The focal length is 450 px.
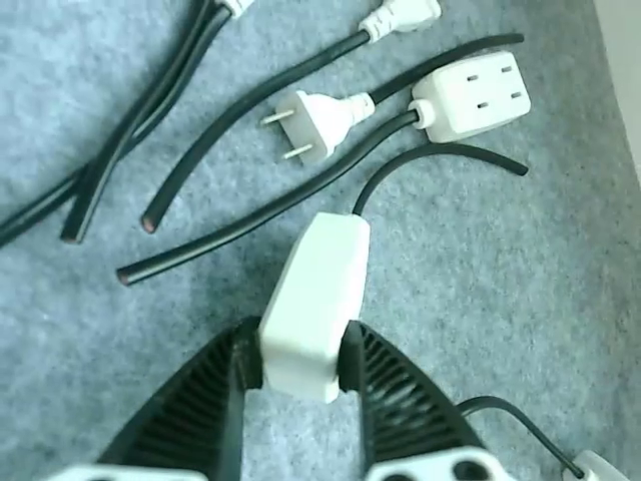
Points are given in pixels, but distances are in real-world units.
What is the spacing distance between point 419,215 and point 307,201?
5.1 centimetres

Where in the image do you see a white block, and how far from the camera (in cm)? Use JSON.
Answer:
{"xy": [315, 292], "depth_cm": 11.5}

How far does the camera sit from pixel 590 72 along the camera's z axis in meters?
0.28

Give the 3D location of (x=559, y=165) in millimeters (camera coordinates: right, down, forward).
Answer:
(123, -41, 245)

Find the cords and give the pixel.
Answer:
(244, 226)

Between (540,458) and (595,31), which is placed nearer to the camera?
(540,458)

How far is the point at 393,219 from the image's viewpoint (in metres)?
0.18

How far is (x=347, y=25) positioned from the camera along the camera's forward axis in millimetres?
181

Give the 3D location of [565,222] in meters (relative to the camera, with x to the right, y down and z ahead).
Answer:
(0.125, -0.010, 0.243)

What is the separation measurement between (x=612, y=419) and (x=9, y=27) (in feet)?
1.01

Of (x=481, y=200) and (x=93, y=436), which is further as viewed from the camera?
(x=481, y=200)

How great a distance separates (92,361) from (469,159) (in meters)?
0.17

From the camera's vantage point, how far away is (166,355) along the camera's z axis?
5.21 inches

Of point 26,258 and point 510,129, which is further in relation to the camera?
point 510,129

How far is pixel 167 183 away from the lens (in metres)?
0.13

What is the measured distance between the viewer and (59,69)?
0.13 meters

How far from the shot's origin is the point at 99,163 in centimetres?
12.3

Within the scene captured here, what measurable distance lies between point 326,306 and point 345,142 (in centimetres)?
8.0

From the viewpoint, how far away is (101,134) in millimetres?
129
